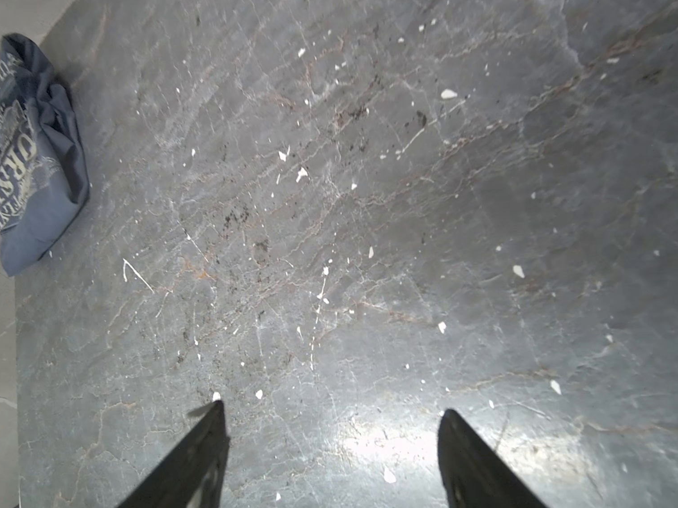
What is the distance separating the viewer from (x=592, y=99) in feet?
0.492

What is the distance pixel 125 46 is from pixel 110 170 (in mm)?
137

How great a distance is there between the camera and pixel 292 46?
236mm

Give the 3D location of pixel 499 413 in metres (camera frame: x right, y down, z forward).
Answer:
(0.088, 0.082, 0.166)

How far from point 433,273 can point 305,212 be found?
0.337 feet

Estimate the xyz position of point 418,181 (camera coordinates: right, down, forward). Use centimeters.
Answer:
(5.0, -4.3, 18.9)

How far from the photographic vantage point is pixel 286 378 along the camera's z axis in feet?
0.764

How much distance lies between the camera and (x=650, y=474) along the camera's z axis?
0.139 m

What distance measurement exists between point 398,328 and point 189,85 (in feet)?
0.956

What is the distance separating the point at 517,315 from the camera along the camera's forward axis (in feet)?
0.535

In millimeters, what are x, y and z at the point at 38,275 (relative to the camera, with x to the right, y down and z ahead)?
(-456, 30, 452)

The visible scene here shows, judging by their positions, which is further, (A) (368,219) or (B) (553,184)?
(A) (368,219)

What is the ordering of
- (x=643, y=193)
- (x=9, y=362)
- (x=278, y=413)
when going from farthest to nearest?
(x=9, y=362) → (x=278, y=413) → (x=643, y=193)

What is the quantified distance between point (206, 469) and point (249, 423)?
0.657 ft

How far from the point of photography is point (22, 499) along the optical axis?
1.499 feet

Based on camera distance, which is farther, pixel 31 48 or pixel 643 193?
pixel 31 48

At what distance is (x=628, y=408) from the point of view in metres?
0.142

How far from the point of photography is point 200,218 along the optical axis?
11.10 inches

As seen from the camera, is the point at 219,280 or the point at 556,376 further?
the point at 219,280

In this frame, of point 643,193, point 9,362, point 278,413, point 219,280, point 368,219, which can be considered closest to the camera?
point 643,193

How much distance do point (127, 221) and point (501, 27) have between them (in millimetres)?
383

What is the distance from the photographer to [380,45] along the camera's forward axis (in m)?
0.202

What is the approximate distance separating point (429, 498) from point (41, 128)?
0.579m
